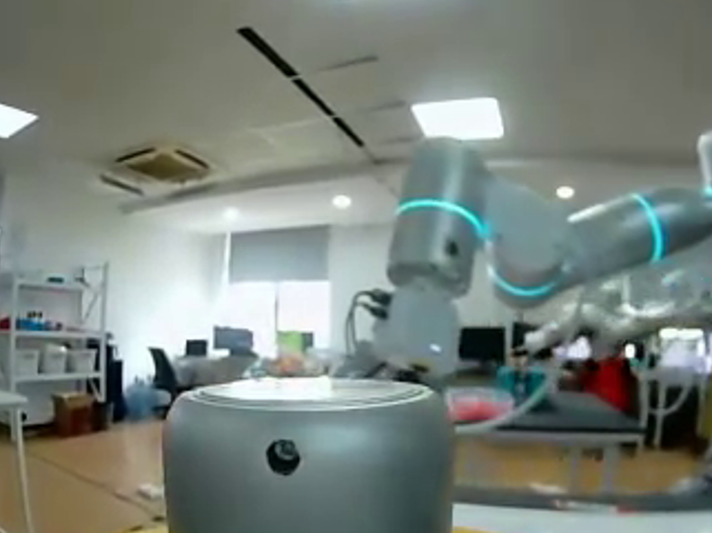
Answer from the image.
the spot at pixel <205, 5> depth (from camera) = 2039 mm
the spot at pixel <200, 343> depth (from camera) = 5440 mm
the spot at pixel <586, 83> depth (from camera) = 2632 mm
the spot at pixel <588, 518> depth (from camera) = 561 mm
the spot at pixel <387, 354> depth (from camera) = 463 mm
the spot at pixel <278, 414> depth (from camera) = 70 mm
